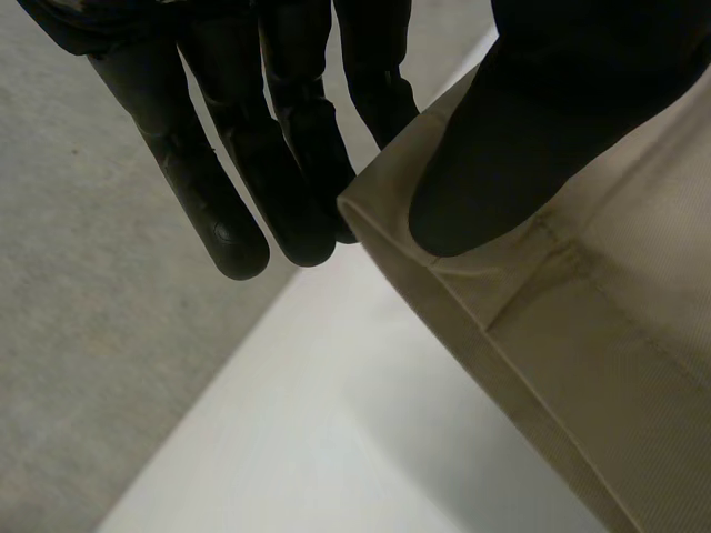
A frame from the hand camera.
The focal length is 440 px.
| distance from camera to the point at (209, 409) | 545mm. |
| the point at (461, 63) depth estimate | 752mm. |
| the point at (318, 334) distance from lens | 475mm. |
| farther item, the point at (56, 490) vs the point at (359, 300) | The point at (56, 490). |
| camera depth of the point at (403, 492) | 279mm. |
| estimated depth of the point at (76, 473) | 584mm. |
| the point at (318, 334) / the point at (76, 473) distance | 410mm. |
